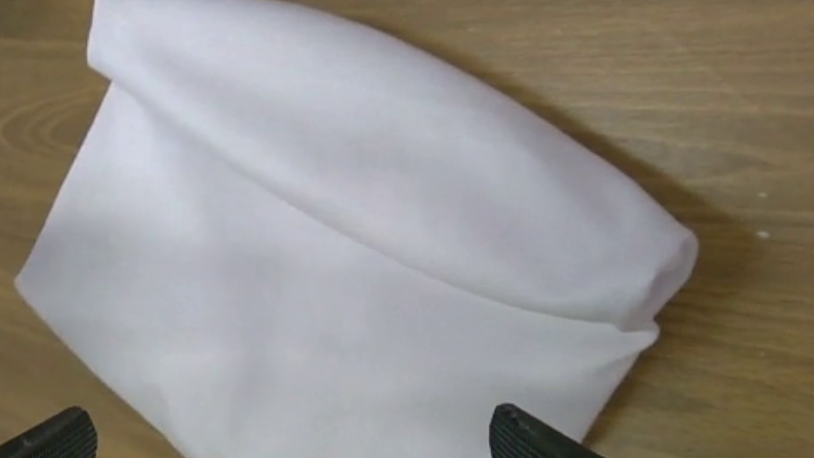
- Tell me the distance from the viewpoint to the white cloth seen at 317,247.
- 26.2 cm
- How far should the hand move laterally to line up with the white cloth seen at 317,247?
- Right by 0.7 cm
